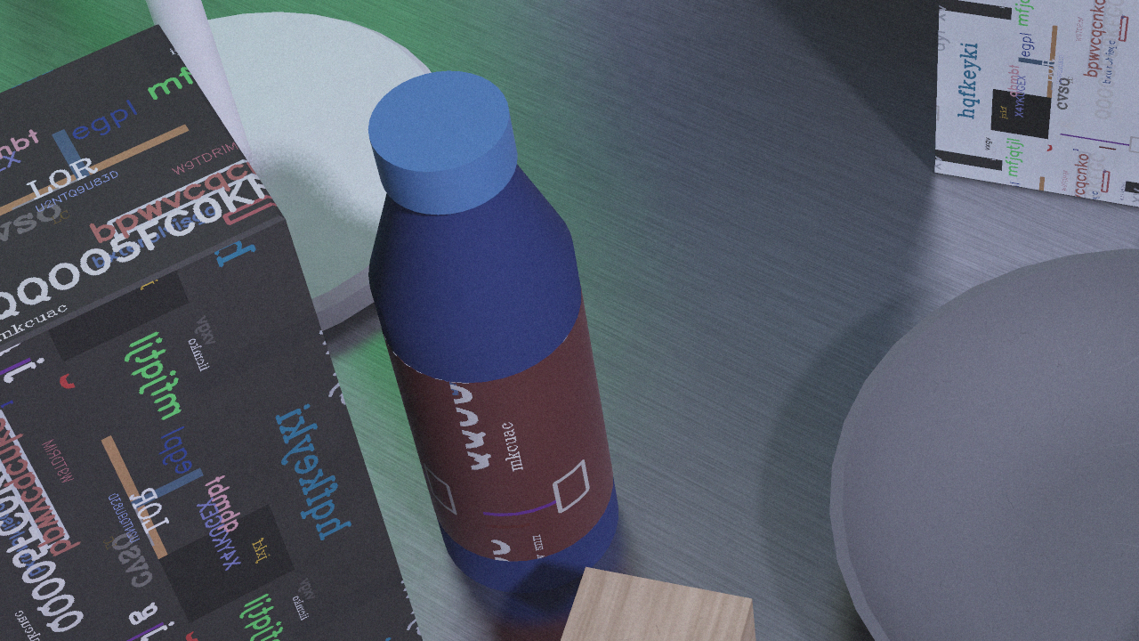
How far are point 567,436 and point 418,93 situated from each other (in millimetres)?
97

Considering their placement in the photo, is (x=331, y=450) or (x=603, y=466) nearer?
(x=331, y=450)

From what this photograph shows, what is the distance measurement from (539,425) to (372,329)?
126mm

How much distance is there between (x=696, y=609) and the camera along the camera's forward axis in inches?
18.69

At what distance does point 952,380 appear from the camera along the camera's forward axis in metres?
0.533

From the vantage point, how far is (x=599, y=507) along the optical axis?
20.54 inches

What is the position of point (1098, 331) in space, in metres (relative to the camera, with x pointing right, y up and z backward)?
(0.138, -0.003, -0.540)

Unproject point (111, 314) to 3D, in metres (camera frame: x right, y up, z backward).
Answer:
(-0.086, 0.001, -0.386)

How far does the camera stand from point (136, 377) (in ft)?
1.312

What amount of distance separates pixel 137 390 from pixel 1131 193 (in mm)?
309

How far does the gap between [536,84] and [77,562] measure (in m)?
0.274

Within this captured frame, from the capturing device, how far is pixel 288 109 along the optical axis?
2.091 feet

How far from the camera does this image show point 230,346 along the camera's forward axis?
0.407m

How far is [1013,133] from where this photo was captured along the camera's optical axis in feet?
1.917

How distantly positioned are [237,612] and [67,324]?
0.349 ft

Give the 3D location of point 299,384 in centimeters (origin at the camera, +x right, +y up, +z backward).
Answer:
(-5.5, -1.3, -42.4)

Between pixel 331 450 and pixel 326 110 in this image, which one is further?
pixel 326 110

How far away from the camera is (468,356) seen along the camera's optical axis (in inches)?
17.99

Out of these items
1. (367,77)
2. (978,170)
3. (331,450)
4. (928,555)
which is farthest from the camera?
(367,77)

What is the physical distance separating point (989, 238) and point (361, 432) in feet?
0.612

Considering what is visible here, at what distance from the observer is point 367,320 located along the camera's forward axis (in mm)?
597

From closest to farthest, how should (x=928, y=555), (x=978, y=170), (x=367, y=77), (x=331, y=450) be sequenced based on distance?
1. (x=331, y=450)
2. (x=928, y=555)
3. (x=978, y=170)
4. (x=367, y=77)

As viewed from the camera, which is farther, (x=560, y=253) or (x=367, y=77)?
(x=367, y=77)
